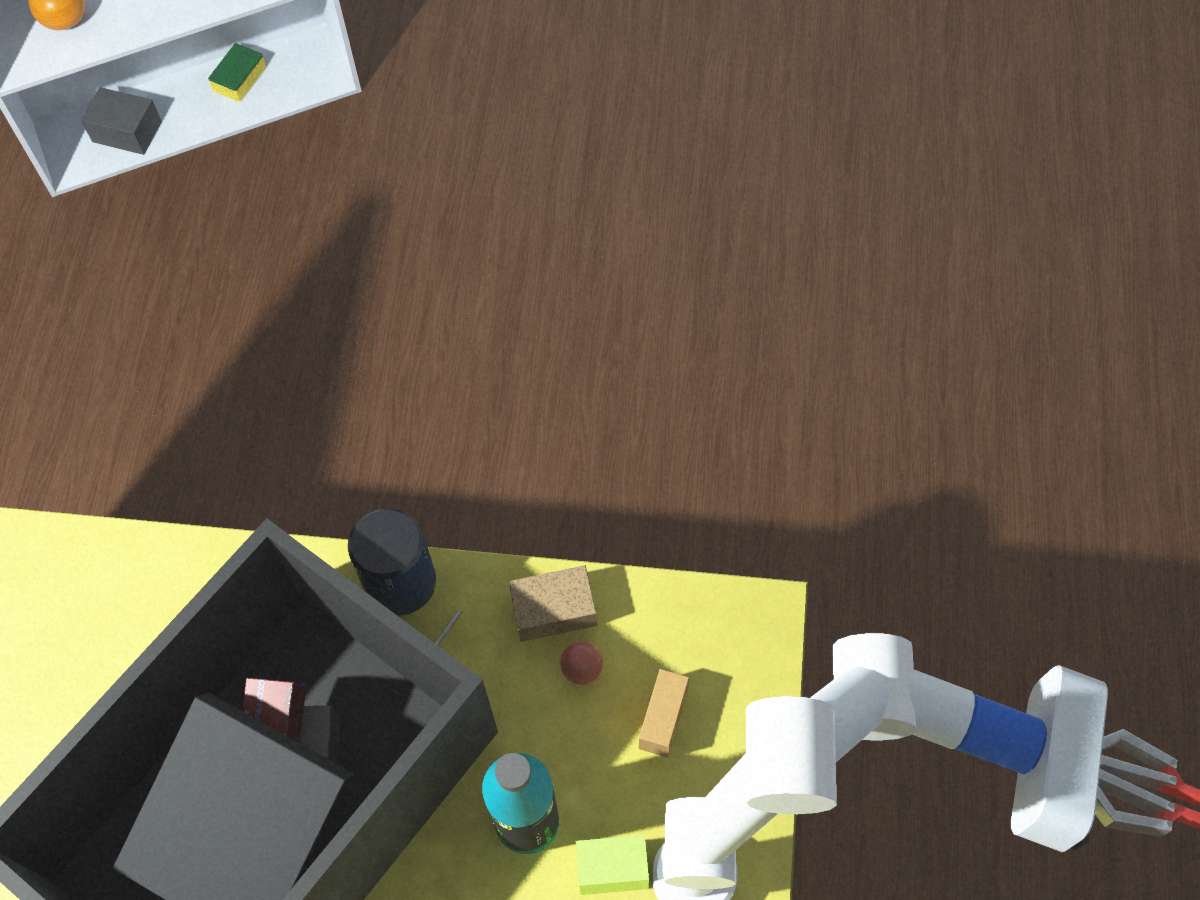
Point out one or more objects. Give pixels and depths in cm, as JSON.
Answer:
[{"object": "block", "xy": [612, 865], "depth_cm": 139.3}, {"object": "ball", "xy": [581, 663], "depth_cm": 148.5}]

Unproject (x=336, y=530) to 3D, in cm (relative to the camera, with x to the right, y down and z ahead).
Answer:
(-40.5, 12.4, 234.3)

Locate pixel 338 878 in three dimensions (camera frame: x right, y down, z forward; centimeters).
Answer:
(-22.6, 37.1, 132.0)

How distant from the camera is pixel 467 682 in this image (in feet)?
4.415

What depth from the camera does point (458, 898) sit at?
1430 mm

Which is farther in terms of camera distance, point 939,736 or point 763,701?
point 939,736

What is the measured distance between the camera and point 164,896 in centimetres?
135.7

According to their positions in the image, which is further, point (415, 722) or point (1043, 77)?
point (1043, 77)

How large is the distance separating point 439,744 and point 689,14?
1804mm

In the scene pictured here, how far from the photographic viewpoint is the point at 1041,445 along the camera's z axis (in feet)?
7.812

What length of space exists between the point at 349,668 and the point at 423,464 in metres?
0.884

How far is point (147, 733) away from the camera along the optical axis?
1435mm

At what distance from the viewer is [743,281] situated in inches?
99.42

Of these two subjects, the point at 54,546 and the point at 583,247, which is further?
the point at 583,247

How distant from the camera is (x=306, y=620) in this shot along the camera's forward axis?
155.2 centimetres

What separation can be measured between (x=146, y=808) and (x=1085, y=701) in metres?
0.810

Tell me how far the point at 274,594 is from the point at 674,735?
416mm

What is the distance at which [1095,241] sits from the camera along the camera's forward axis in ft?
8.351
